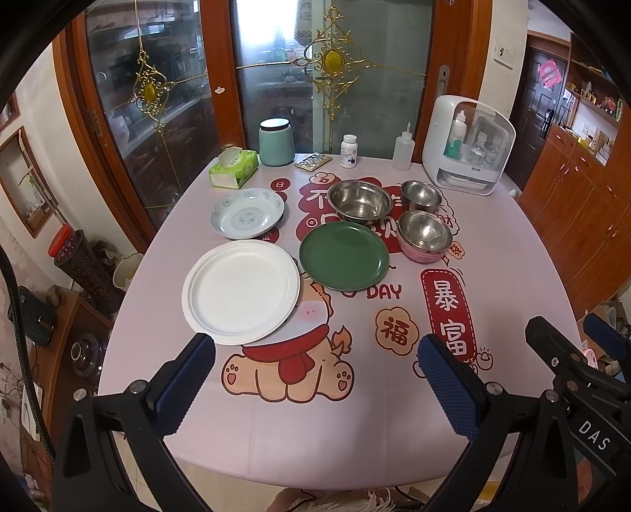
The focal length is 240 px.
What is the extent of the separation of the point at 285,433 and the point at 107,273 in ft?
4.753

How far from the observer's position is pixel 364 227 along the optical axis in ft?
1.664

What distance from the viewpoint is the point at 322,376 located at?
34.5cm

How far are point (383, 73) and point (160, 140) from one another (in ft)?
2.898

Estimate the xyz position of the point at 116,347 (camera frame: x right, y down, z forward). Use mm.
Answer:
(-400, 163, 351)

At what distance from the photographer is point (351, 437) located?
28.5cm

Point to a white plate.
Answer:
(239, 290)

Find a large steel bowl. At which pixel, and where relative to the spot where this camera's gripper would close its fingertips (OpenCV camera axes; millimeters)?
(359, 201), offset (112, -197, 444)

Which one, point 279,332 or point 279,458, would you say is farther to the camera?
point 279,332

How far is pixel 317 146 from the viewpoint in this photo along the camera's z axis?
0.782 metres

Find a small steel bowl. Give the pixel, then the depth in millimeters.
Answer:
[422, 195], 559 millimeters

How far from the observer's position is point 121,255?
122.7 centimetres

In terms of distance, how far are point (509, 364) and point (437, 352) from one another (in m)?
0.432

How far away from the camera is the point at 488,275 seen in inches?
17.93

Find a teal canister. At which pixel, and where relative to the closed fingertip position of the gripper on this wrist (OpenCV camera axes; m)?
(277,141), offset (-0.106, -0.405, 0.512)

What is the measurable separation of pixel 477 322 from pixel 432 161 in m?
0.492

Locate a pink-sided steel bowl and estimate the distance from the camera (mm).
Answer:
(424, 234), 474 mm

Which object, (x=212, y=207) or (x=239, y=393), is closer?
(x=239, y=393)

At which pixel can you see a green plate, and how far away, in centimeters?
(343,255), 48.3 centimeters

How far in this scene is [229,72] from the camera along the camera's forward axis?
1.753 ft

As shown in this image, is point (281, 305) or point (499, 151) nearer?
point (281, 305)

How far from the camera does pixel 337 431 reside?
292 mm

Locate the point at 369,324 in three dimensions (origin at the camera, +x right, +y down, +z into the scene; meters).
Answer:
(0.095, 0.097, 0.398)
